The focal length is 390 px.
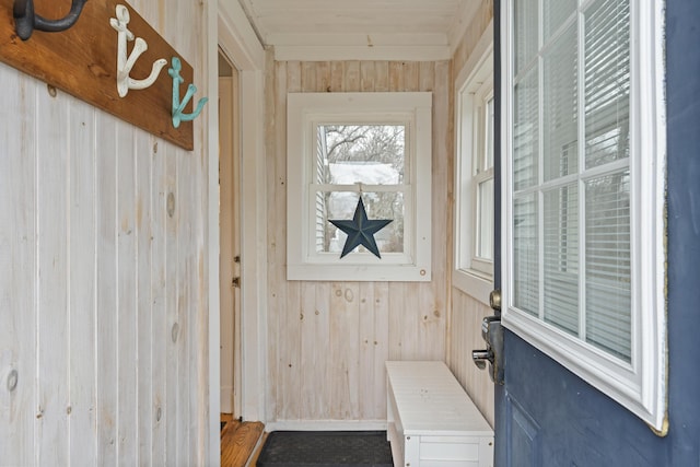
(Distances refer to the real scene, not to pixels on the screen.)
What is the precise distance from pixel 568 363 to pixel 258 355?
73.3 inches

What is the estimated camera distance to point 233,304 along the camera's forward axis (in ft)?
7.80

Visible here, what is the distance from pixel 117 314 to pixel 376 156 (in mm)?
1786

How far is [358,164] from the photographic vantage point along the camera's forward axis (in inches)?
92.5

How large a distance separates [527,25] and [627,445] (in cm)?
78

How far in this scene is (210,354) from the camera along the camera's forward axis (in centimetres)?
135

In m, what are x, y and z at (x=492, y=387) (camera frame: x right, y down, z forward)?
(0.59, 0.63, 1.59)

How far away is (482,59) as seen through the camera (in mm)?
1690

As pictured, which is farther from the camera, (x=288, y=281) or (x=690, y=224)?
(x=288, y=281)

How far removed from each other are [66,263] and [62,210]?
9 cm

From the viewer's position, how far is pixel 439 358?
2.32 metres

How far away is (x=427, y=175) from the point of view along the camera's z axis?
2.28 metres

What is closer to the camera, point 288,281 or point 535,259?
point 535,259

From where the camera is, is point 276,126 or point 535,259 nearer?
point 535,259

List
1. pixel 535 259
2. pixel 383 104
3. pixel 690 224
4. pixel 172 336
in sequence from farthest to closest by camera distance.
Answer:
1. pixel 383 104
2. pixel 172 336
3. pixel 535 259
4. pixel 690 224

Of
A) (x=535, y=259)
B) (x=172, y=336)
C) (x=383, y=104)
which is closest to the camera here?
(x=535, y=259)

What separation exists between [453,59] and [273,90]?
1061mm

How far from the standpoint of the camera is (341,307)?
2.33 metres

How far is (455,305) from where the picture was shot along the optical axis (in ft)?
7.14

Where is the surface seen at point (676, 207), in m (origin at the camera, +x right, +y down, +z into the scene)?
(0.36, -0.03, 0.42)

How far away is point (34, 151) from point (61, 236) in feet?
0.48

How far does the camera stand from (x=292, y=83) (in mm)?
2301

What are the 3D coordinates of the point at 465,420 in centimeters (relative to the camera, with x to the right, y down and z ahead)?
(47, 77, 159)
